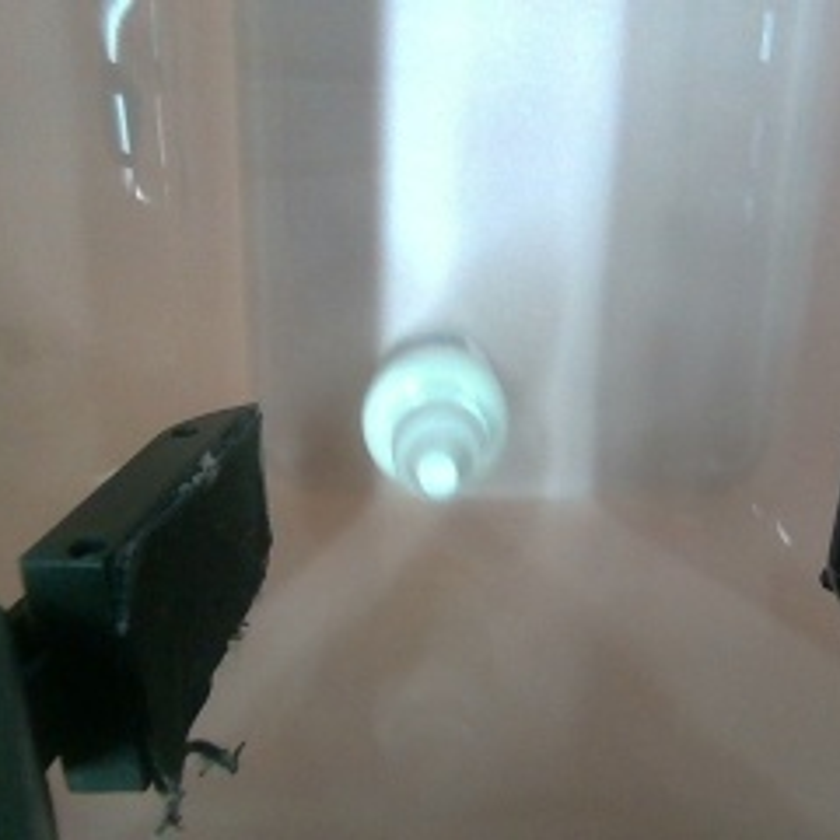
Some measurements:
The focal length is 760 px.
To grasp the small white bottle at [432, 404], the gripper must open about 3 cm.
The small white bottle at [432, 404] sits 14 cm from the camera.
